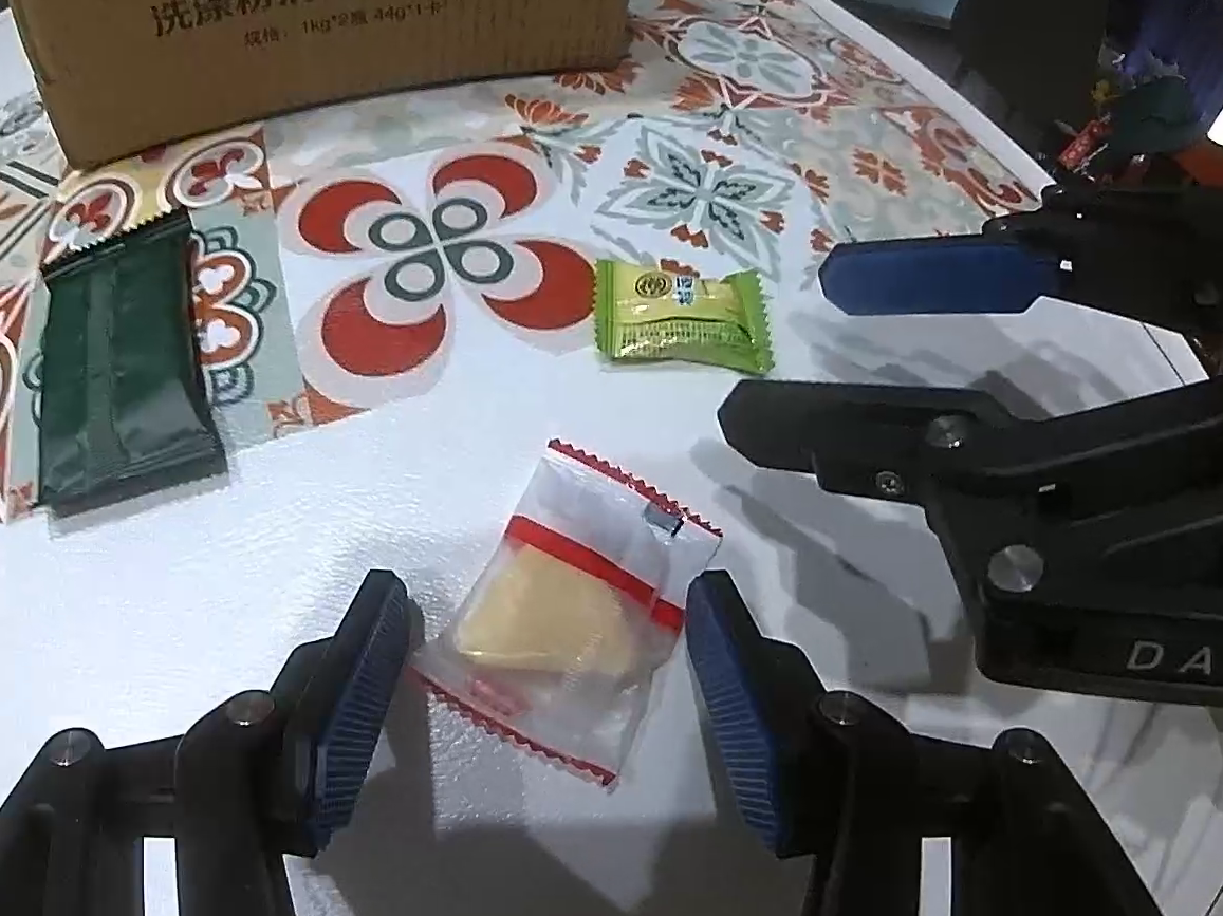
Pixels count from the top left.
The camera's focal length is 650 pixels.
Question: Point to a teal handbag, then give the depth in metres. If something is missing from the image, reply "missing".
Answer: missing

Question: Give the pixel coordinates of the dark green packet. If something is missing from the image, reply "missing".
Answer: (117, 378)

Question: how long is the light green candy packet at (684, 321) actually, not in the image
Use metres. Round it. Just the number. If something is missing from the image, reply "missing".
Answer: 0.05

